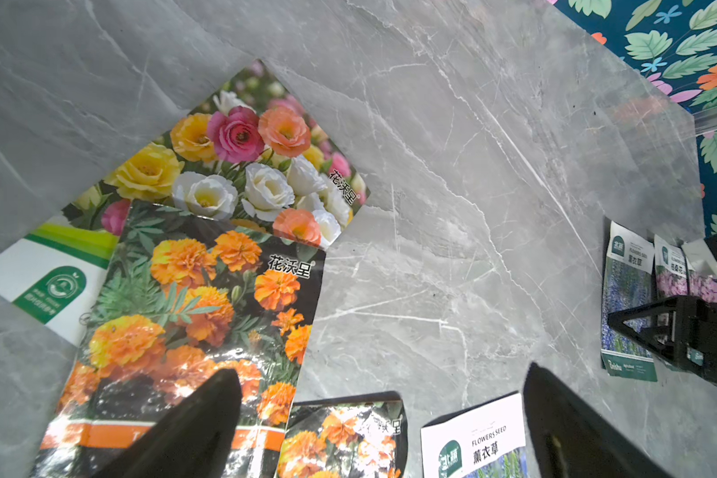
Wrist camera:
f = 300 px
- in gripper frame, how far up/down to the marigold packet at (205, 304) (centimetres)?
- down: 3.3 centimetres
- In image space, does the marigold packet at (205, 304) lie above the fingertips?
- yes
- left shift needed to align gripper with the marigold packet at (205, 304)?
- yes
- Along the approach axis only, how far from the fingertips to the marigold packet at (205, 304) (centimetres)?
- around 7.0 centimetres
